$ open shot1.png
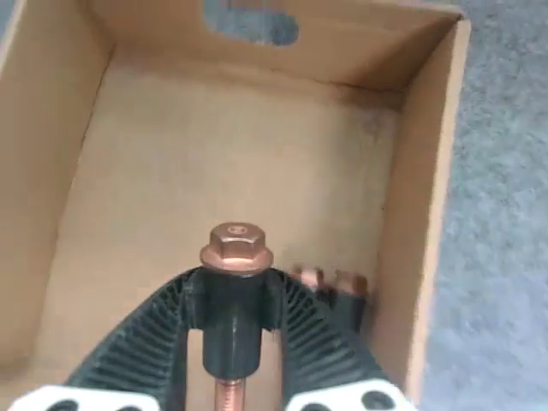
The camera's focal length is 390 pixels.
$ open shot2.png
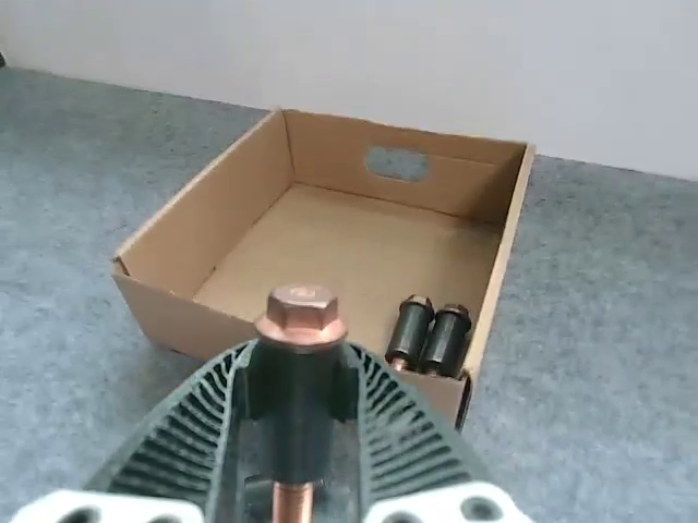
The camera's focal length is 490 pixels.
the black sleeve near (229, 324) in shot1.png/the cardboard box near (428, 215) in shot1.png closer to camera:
the black sleeve
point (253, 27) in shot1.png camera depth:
23 cm
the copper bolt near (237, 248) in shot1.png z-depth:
11 cm
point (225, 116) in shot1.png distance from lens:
22 cm
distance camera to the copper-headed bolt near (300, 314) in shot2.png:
11 cm
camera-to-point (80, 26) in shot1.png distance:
20 cm
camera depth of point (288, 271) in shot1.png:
21 cm
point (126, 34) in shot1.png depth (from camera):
22 cm
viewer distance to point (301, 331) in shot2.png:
11 cm
